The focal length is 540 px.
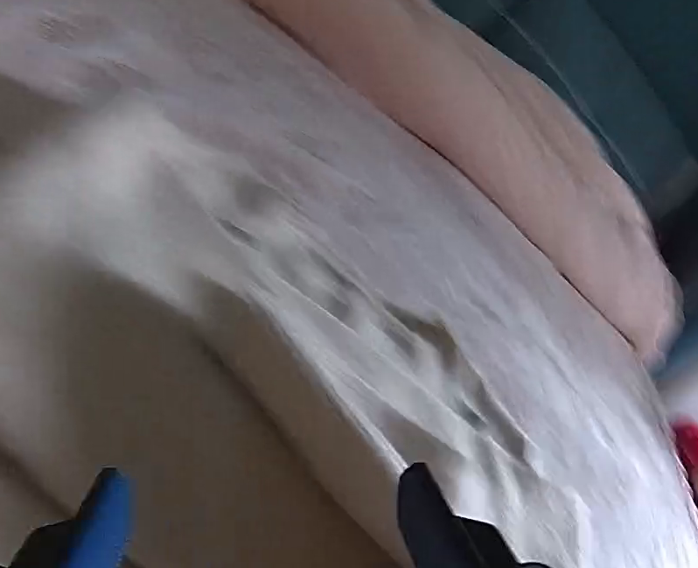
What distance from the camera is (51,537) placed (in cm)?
7.3

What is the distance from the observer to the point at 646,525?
24.73 inches

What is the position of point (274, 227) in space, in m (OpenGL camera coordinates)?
(-0.044, 0.034, -0.315)

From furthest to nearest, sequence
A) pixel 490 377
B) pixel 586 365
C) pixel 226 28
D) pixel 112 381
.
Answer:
pixel 586 365 → pixel 226 28 → pixel 490 377 → pixel 112 381

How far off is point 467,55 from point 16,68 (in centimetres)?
85.5

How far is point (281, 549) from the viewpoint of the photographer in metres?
0.174

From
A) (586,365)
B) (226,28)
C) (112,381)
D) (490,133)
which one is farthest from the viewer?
(490,133)

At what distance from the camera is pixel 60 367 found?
0.510 feet

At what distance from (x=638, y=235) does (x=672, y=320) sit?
0.315m

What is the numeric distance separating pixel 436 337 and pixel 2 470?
1.052 feet

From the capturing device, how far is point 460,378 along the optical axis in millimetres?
388

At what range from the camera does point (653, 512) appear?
2.288 feet

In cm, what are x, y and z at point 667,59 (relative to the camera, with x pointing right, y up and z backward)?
(118.0, 82.4, -157.7)

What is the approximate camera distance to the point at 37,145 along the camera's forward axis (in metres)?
0.211

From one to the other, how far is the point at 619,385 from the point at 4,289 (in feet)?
3.450

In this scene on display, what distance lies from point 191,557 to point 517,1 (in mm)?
1799

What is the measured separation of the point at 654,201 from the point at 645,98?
0.407m

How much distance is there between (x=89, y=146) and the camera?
0.746ft

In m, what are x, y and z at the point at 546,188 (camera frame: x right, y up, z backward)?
(0.413, 0.201, -1.056)

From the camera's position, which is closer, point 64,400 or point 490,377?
point 64,400

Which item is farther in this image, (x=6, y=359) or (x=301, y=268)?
(x=301, y=268)

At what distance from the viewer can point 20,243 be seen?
16.9cm

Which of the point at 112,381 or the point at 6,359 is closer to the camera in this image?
the point at 6,359
